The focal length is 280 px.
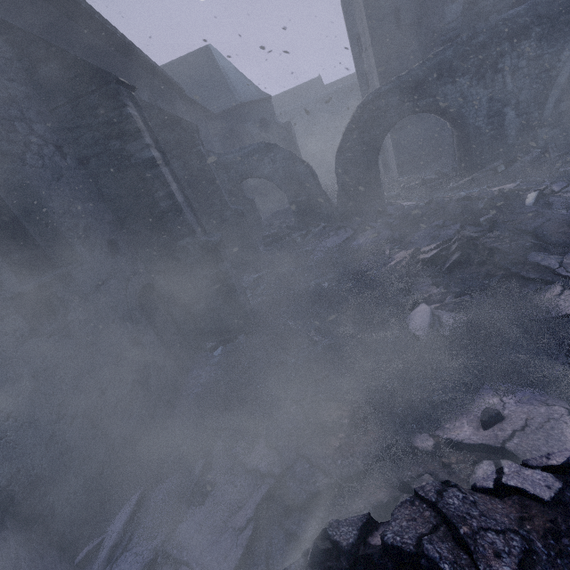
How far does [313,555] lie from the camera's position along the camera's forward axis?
1897mm

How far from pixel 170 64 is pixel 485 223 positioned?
966 inches

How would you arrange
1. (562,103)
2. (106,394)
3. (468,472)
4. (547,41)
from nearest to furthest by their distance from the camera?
(468,472) < (106,394) < (547,41) < (562,103)

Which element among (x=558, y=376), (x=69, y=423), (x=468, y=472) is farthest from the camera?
(x=69, y=423)

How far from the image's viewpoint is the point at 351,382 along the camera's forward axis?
3.73 meters

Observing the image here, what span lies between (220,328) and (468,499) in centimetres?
501

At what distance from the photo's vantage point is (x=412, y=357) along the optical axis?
3.54 m

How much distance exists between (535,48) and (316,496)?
12908 millimetres

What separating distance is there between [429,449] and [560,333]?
2125mm

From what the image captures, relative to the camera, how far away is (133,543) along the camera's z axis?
2844mm

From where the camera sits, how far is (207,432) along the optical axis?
3.71 m

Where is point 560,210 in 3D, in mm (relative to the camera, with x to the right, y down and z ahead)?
(5410, -1460, 5594)

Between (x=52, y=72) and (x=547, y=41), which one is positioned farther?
(x=547, y=41)

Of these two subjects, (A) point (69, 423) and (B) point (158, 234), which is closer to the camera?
(A) point (69, 423)

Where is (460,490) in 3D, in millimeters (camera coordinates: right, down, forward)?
(1222, 1427, 1980)

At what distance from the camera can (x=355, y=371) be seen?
382 cm

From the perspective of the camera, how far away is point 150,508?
312cm

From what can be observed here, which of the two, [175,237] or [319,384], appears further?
[175,237]

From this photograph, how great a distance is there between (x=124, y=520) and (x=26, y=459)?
1158 millimetres

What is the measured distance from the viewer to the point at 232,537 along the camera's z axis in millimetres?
2453

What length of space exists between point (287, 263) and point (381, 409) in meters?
6.35

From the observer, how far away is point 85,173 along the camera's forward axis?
15.9 ft

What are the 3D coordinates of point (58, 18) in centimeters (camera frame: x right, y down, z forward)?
(-445, -524, 559)
